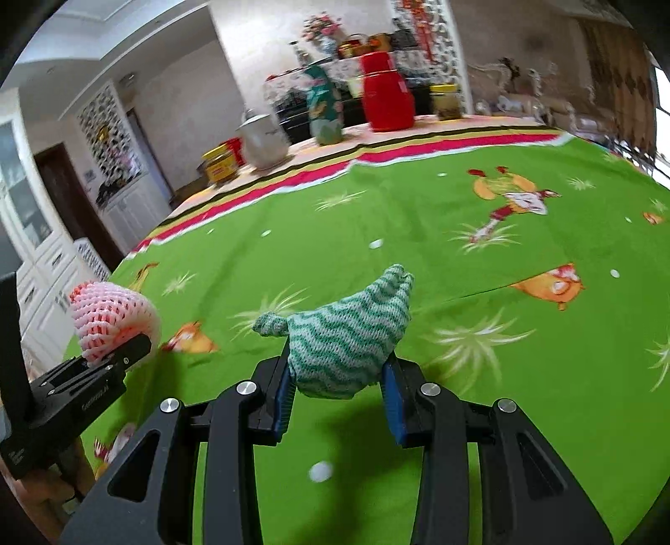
[INFO] distance camera to pixel (311, 175): 46.3 cm.
[INFO] direct distance pixel (465, 380)–pixel (392, 337): 6.7 cm.
[INFO] pixel (358, 136) farther than pixel (440, 261) by: 41.7 cm.
